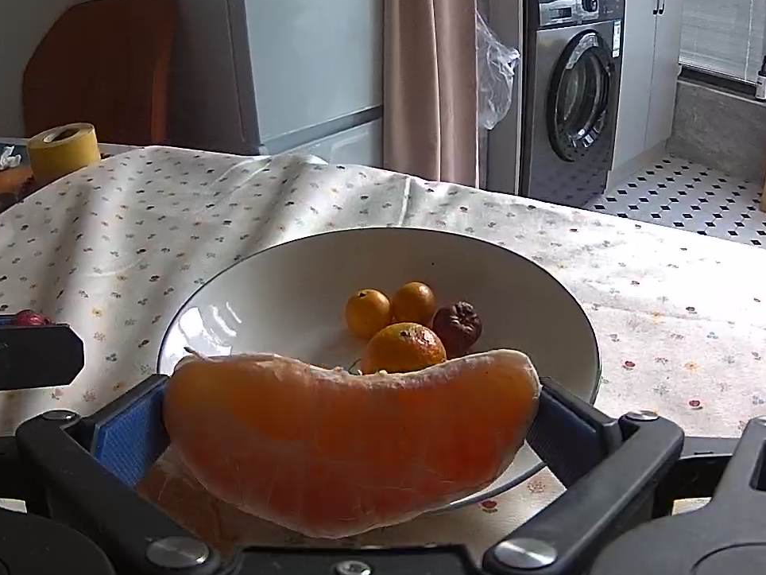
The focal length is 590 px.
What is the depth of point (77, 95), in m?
1.162
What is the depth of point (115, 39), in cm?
113.8
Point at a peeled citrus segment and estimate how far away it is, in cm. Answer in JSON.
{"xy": [319, 452], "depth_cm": 11.0}
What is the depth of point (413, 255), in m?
0.353
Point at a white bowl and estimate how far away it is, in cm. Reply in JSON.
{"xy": [280, 301], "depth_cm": 33.4}
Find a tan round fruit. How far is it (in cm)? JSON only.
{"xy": [368, 308], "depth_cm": 31.6}
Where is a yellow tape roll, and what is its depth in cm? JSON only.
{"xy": [59, 150], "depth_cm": 55.6}
